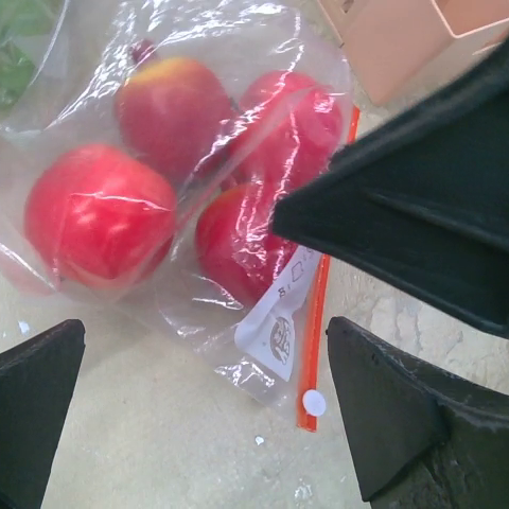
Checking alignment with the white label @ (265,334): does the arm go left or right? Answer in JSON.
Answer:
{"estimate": "right"}
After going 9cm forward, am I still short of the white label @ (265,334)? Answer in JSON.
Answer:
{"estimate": false}
